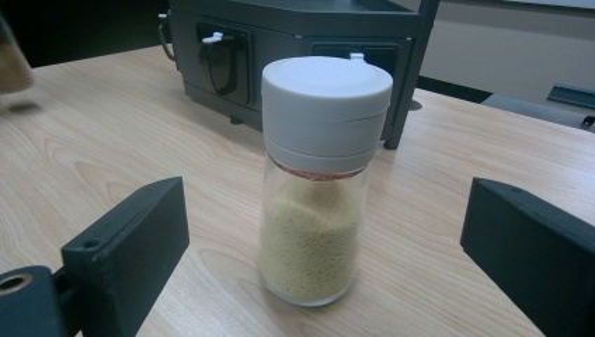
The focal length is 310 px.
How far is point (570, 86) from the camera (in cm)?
131.7
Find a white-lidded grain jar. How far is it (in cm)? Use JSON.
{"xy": [324, 93], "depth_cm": 13.5}
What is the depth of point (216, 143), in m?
0.401
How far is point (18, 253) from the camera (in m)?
0.240
